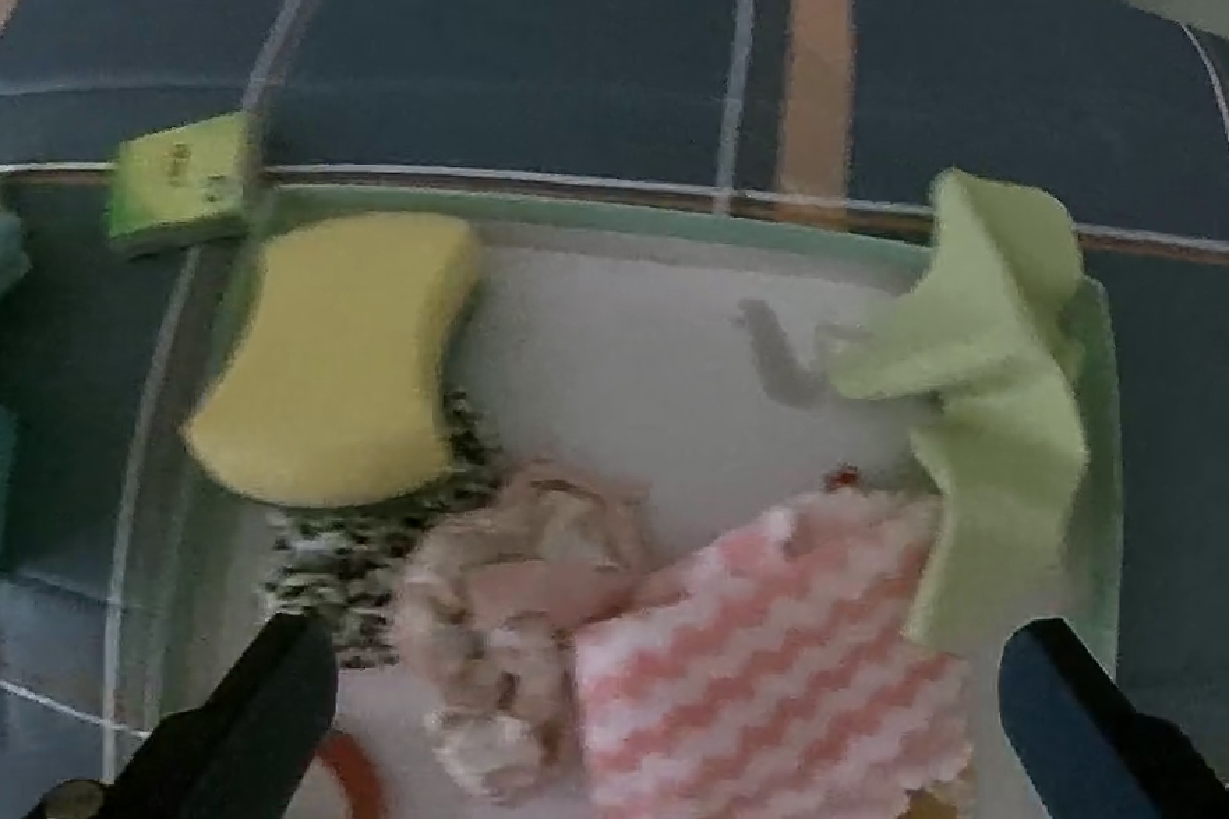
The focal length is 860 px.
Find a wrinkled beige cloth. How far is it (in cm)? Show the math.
Location: (501, 581)
Opposite edges: (398, 579), (569, 648)
Size in the image = √((569 - 398)² + (648 - 579)²) = 184 px
True size ≈ 5.2 cm
Depth = focal length × true size / size in the image = 860 × 5.2 / 184 = 24.3 cm
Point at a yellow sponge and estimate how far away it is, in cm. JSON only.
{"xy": [322, 410], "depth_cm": 22.4}
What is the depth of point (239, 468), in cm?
22.0
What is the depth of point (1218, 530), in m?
0.272
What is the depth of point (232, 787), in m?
0.078
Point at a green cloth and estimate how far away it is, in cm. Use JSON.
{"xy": [981, 342], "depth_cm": 24.5}
